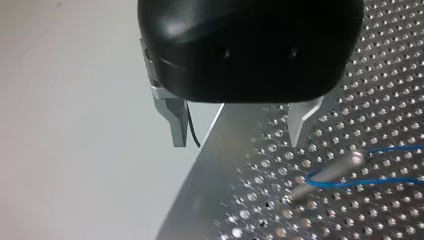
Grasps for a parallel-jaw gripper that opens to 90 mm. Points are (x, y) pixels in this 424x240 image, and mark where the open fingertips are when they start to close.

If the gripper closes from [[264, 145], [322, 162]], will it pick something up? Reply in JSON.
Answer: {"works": false, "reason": "misses"}

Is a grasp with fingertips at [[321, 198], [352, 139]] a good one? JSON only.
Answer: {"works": true}

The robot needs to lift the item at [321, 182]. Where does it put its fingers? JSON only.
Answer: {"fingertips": [[323, 149], [354, 192]]}

